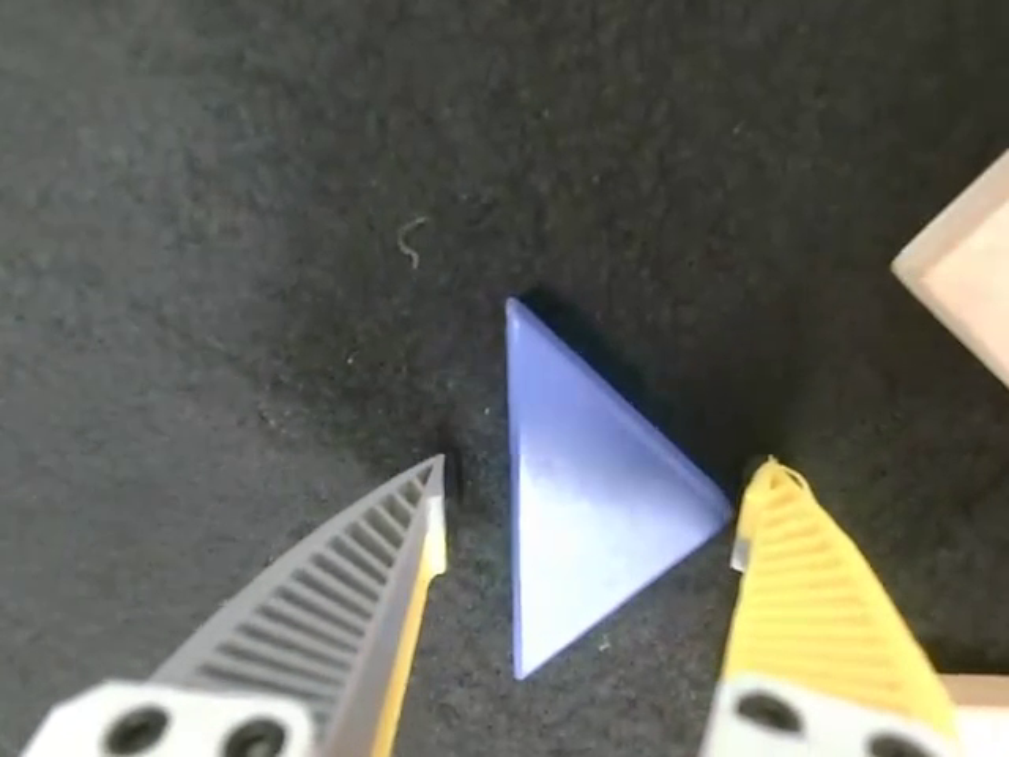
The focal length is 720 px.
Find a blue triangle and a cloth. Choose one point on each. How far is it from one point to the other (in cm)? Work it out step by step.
Blue triangle: pixel (587, 494), depth ≈ 10.5 cm
Cloth: pixel (238, 190), depth ≈ 8.8 cm
Gap in the image plane ≈ 6.1 cm
Depth gap = 10.5 - 8.8 = 1.7 cm
Straight-line distance = √(gap in the image plane² + depth gap²) = √(6.1² + 1.7²) = 6.3 cm
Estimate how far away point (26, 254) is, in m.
0.09
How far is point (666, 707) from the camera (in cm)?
11.9
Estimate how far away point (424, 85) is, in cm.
8.3
